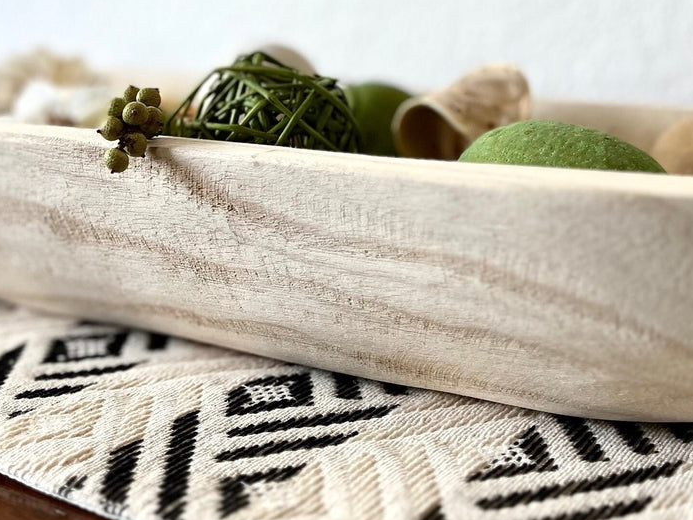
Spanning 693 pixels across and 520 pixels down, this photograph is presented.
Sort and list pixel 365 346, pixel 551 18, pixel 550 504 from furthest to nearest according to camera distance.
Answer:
pixel 551 18 → pixel 365 346 → pixel 550 504

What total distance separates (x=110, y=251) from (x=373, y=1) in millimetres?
415

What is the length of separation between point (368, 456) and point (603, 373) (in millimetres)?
76

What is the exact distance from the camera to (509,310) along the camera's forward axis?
290 mm

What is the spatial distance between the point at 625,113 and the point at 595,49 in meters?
0.20

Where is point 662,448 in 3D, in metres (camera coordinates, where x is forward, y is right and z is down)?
(0.31, 0.10, 0.06)

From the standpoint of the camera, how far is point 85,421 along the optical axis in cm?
33

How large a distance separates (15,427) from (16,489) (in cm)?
3

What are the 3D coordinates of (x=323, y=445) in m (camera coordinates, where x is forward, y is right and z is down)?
(0.31, -0.01, 0.06)

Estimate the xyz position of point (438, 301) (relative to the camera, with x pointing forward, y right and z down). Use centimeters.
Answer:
(30, 3, 1)

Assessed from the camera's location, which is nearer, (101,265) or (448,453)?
(448,453)

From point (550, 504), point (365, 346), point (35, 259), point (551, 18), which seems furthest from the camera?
point (551, 18)

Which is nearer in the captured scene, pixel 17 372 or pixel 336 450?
pixel 336 450

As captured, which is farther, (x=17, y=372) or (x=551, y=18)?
(x=551, y=18)

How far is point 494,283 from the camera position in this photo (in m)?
0.29

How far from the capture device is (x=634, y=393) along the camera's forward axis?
11.6 inches

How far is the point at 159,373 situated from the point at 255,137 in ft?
0.32

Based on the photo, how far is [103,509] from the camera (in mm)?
280

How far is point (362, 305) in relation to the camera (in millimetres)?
320

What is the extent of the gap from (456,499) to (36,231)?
21 cm

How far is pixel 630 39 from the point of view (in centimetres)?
63

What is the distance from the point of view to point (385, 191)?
29 cm

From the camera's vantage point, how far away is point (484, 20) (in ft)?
2.25
